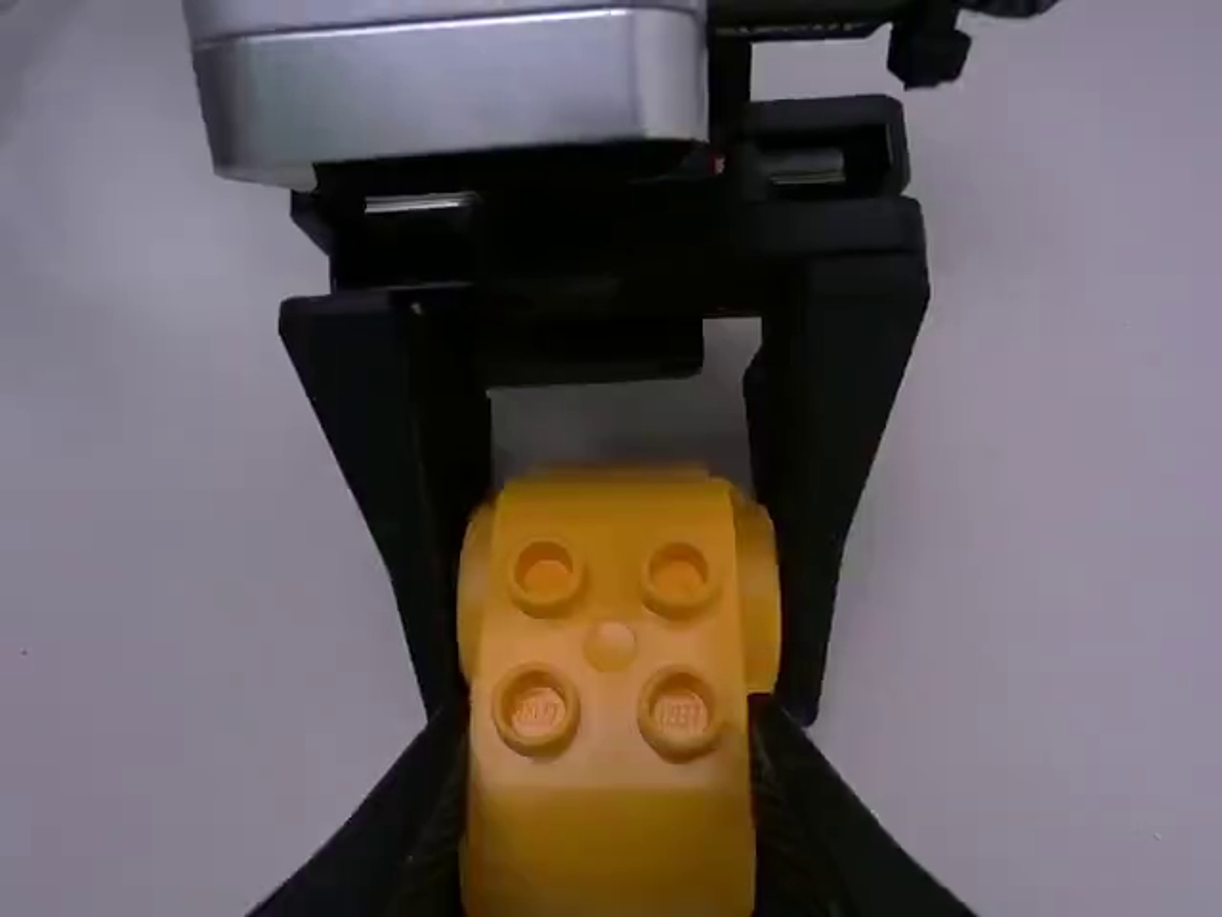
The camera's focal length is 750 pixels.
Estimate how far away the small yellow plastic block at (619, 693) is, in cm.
8.9
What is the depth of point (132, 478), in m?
0.184
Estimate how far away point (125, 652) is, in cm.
15.8
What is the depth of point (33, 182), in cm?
26.0
